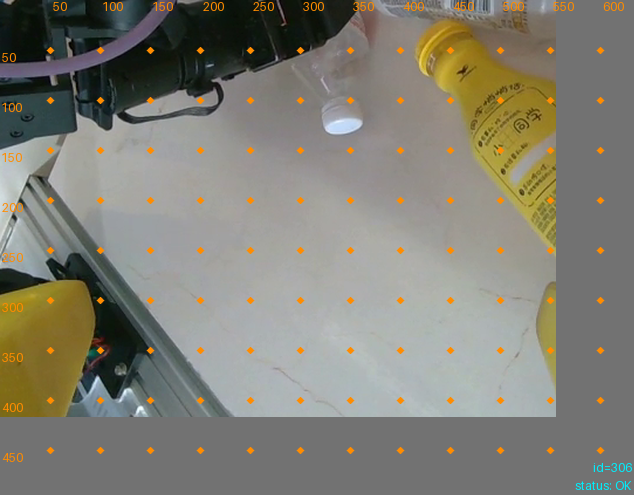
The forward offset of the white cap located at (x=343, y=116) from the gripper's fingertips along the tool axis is 0.258 metres.
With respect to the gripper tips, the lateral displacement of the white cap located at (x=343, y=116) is 0.023 metres to the right.
